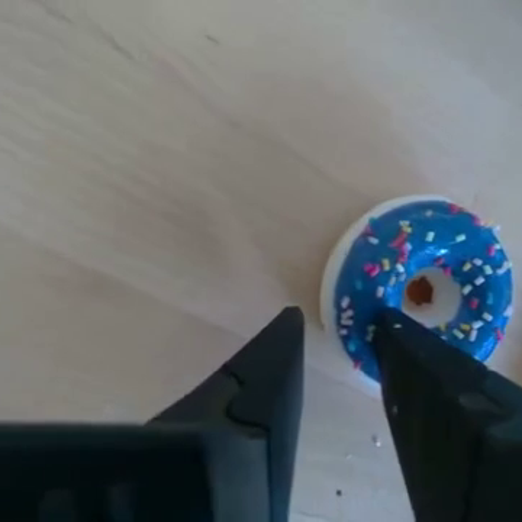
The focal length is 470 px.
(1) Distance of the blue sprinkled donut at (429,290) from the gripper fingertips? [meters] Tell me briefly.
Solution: The distance from the fingertips to the blue sprinkled donut at (429,290) is 0.027 meters.
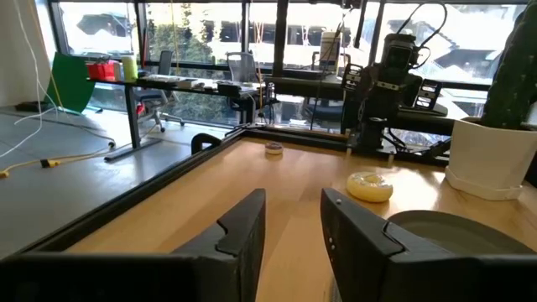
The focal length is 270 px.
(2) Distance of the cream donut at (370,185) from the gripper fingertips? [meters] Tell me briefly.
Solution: The distance from the fingertips to the cream donut at (370,185) is 0.416 meters.
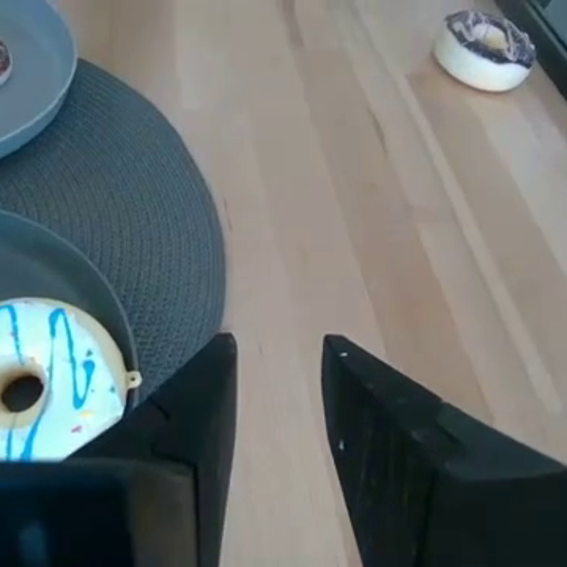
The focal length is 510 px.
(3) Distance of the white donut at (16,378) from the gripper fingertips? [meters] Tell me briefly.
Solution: The distance from the fingertips to the white donut at (16,378) is 0.147 meters.
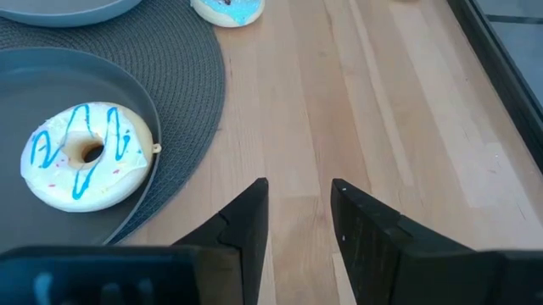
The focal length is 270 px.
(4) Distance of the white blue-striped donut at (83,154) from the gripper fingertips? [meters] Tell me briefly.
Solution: The distance from the fingertips to the white blue-striped donut at (83,154) is 0.175 meters.
